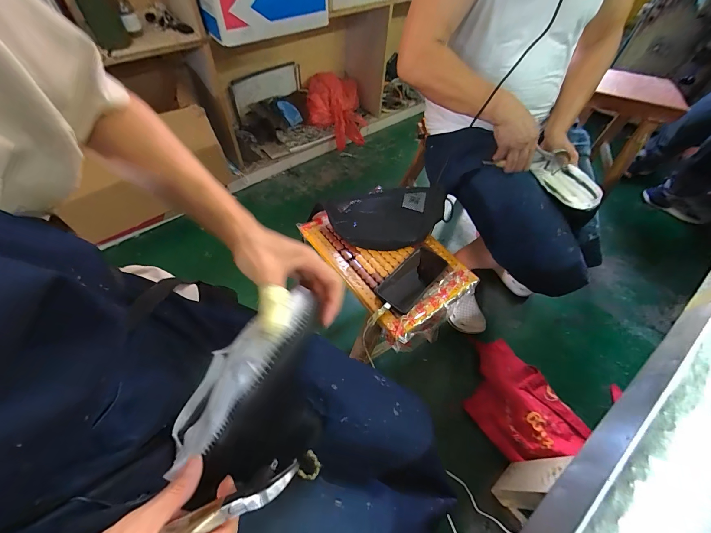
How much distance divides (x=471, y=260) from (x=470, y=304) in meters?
0.180

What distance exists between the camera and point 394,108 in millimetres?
1782

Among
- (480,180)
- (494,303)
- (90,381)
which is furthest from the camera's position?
(494,303)

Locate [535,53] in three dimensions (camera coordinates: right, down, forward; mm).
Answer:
(393, -465, 675)

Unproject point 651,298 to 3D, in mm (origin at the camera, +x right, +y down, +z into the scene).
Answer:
(1144, 123, 1193)

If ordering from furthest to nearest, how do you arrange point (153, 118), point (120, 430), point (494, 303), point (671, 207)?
point (671, 207) → point (494, 303) → point (153, 118) → point (120, 430)

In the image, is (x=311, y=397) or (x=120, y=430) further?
(x=311, y=397)

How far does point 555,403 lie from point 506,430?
199 millimetres

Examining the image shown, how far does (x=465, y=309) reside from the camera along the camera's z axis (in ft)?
3.453

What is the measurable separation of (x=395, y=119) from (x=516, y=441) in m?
1.632

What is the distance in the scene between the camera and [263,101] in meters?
1.524

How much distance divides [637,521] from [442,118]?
851 millimetres

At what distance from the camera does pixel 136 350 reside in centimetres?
34.6

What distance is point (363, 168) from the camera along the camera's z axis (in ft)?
5.249

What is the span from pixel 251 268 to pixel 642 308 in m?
1.477

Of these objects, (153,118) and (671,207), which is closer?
(153,118)

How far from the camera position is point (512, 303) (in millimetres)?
1177

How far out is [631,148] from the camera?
118.2cm

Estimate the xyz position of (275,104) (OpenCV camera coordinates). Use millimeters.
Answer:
(-402, -811, 1544)

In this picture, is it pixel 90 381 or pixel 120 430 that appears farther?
pixel 120 430

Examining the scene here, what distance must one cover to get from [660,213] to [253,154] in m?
1.954

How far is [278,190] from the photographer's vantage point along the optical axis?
4.950ft

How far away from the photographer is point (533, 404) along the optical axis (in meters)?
0.940
